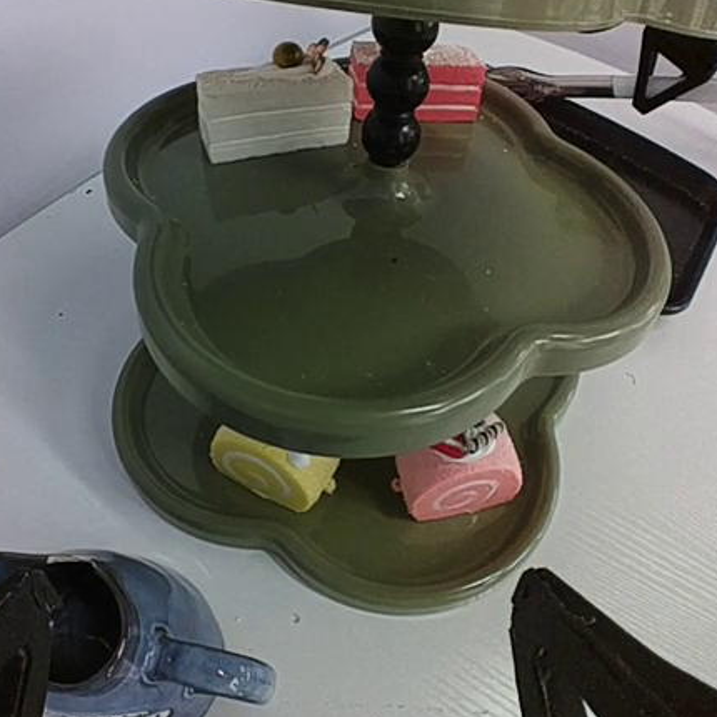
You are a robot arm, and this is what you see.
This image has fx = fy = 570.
**Question:** Looking at this photo, what's the depth of the pink layered cake near (471, 474) in m? Digits only.
**Answer:** 0.238

**Question:** Need the white cake near (270, 109)'s length. I need it in m. Digits only.
**Answer:** 0.068

**Question:** Could you estimate how far the white cake near (270, 109) is from the camera in m? Digits only.
**Answer:** 0.243

**Question:** Estimate, in the real 3D scene, the distance from the pink layered cake near (471, 474) to the white cake near (270, 109). I need it in m. Digits only.
**Answer:** 0.184

